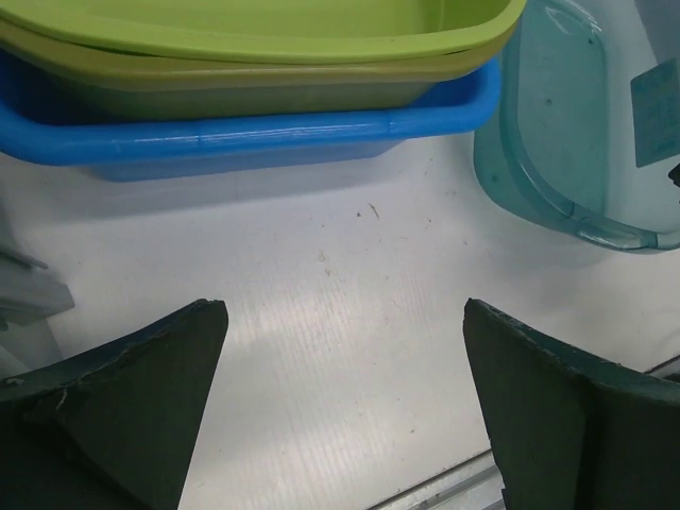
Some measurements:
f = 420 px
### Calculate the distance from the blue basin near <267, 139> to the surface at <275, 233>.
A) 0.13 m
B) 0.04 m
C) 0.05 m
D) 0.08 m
A) 0.13 m

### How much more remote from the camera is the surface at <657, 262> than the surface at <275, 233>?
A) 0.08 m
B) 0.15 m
B) 0.15 m

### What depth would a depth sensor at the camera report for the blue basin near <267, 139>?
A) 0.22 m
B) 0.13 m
A) 0.22 m

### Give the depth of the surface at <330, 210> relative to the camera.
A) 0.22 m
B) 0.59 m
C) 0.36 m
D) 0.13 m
C) 0.36 m

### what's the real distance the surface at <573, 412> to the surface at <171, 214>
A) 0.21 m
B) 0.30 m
B) 0.30 m

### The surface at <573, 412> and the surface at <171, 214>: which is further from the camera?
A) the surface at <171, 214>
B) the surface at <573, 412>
A) the surface at <171, 214>

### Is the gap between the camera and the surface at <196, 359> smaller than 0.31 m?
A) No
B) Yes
B) Yes

